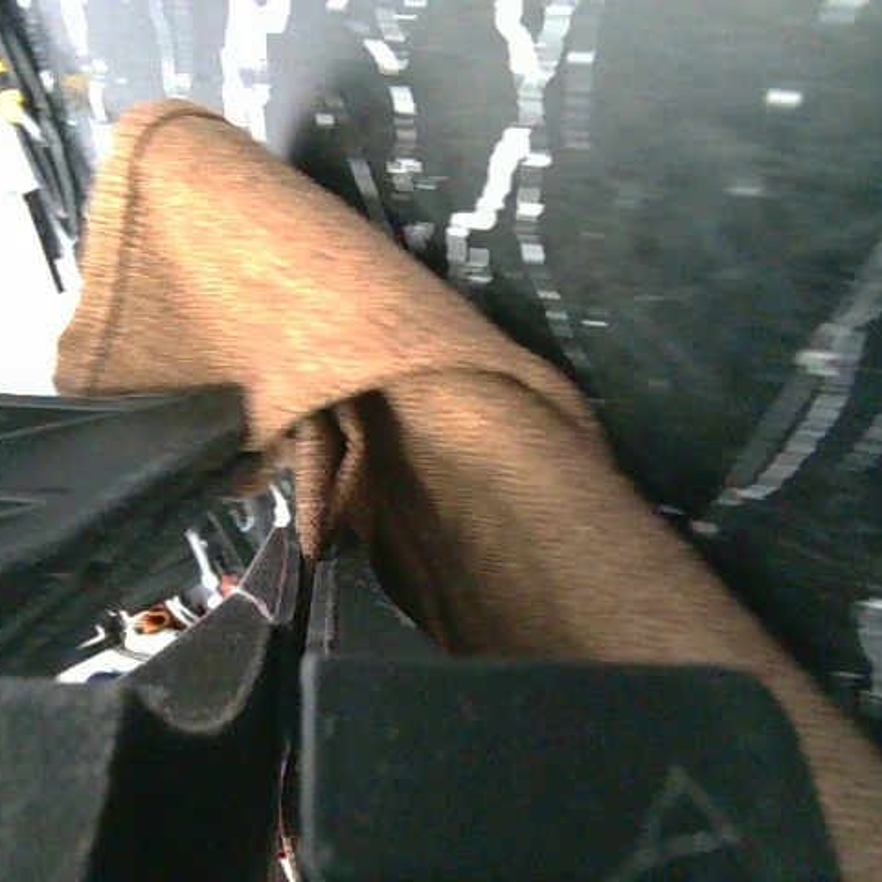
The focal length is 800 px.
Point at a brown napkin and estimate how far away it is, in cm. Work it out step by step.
Pixel: (254, 293)
Edges: (89, 221), (856, 727)
Apparent size = sqrt((856 - 89)**2 + (727 - 221)**2) = 919 px
Actual size ~ 13.0 cm
Distance = focal length * actual size / apparent size = 800 * 13.0 / 919 = 11.3 cm
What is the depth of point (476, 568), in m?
0.103
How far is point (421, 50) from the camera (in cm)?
10.3
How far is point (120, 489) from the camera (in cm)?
12.6
